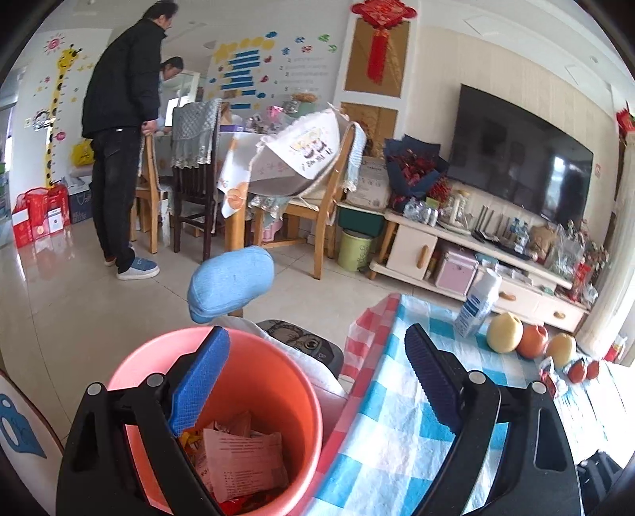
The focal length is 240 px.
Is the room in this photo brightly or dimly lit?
Brightly lit
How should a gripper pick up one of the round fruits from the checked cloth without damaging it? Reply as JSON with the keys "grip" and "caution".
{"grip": "close the jaws gently around the sides of the fruit", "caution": "avoid squeezing hard, as it could bruise, and keep it from rolling off"}
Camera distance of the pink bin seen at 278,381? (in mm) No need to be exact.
about 237mm
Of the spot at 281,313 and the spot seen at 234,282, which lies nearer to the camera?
the spot seen at 234,282
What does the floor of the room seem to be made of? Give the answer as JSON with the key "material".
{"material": "glossy tile"}
